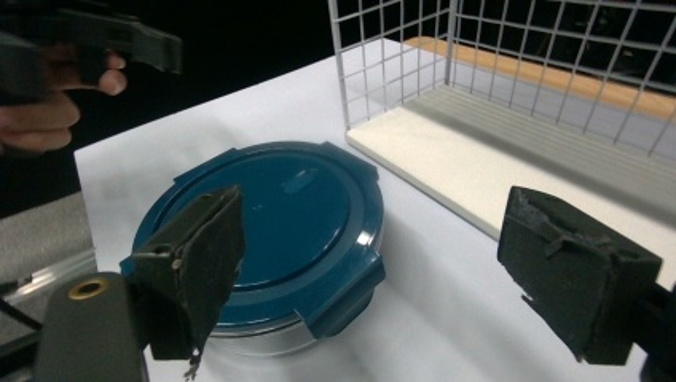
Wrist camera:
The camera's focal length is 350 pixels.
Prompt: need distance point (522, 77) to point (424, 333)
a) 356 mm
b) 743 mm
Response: a

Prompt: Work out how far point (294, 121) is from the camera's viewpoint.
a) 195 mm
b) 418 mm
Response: b

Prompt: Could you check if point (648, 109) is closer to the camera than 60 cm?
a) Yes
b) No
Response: a

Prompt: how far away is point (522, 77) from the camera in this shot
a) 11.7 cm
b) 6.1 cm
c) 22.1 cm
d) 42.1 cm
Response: d

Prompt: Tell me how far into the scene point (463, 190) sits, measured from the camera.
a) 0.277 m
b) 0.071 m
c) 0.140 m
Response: a

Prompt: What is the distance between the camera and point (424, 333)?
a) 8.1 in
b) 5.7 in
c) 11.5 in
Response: a

